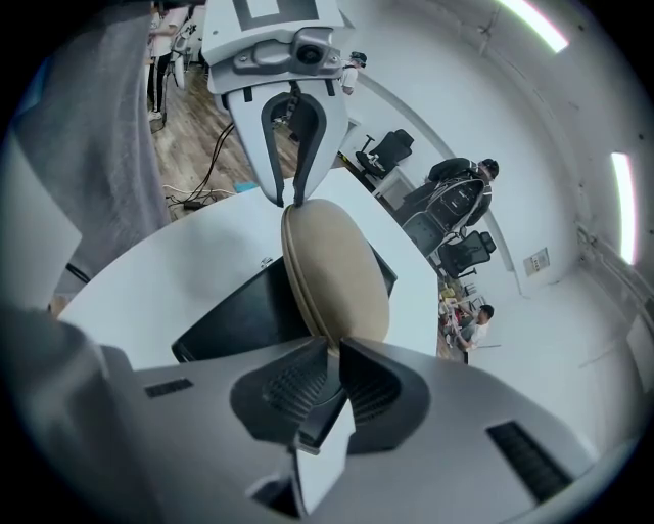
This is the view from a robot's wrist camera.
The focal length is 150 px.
Q: does the point at (399, 201) exceed 140 cm in distance from the camera
Return a boolean.
A: true
Q: Which has the larger distance to the camera, the black tray at (229, 312) or the point at (337, 176)?
A: the point at (337, 176)
Q: What is the direct line distance between the black tray at (229, 312) and the point at (457, 306) in cm? Round it.
A: 369 cm
Q: Depth estimate for the point at (437, 344), please. [cm] Round it.
A: 188 cm
Q: The point at (457, 306) is how far from the camera in cm? Round it.
A: 254 cm
Q: I wonder if the point at (233, 170) is further away from the camera than the point at (335, 310). Return a boolean.
A: true
Q: What distance is the point at (195, 312) from the camera at in cm? Round it.
A: 14 cm
